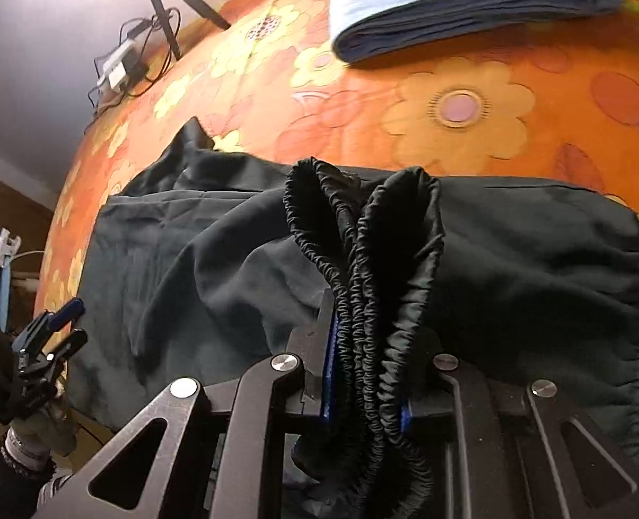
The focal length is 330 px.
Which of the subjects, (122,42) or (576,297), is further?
(122,42)

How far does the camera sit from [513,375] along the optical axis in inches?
4.51

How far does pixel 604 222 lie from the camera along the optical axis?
102 mm

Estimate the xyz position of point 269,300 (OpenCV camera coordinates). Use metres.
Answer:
(-0.025, 0.020, 0.158)

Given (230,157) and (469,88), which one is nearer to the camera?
(469,88)

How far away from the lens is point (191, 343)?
20.5 centimetres

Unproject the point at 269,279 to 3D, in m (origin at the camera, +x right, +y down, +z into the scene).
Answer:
(-0.025, 0.010, 0.161)

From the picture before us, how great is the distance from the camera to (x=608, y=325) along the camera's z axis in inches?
3.83

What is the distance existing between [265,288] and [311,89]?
0.592ft

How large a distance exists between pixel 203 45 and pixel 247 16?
0.273 feet

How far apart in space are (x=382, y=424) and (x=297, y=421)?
0.026 meters

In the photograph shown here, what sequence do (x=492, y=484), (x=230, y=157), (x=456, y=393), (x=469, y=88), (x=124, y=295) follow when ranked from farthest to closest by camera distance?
1. (x=124, y=295)
2. (x=230, y=157)
3. (x=469, y=88)
4. (x=456, y=393)
5. (x=492, y=484)

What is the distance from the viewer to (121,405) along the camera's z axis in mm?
239

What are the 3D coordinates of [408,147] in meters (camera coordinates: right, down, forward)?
(0.056, -0.071, 0.194)

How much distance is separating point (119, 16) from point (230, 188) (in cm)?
58.4

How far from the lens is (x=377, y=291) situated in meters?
0.086

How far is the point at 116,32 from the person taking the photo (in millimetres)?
471

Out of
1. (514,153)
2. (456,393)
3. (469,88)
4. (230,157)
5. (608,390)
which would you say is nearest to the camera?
(456,393)

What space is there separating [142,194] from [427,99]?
26.6 centimetres

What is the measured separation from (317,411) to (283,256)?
0.094 metres

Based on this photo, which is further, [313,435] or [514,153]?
[514,153]

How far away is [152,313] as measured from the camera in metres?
0.221

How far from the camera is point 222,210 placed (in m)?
0.209
